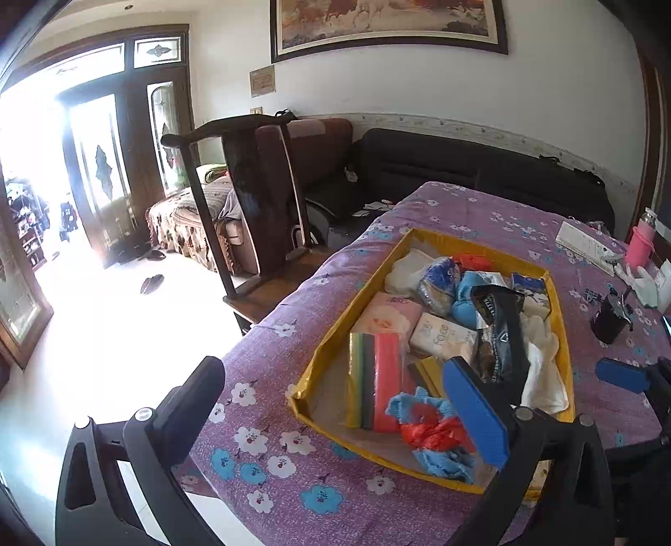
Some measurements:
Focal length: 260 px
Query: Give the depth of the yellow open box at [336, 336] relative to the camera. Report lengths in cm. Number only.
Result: 22.0
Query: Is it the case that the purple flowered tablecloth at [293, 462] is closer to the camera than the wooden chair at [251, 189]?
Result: Yes.
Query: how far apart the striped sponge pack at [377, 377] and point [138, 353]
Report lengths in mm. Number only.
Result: 1508
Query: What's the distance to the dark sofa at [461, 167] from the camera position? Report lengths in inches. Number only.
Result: 52.7
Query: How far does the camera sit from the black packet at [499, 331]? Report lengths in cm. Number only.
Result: 20.3
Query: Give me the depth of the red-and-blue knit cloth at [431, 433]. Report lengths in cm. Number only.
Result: 13.2
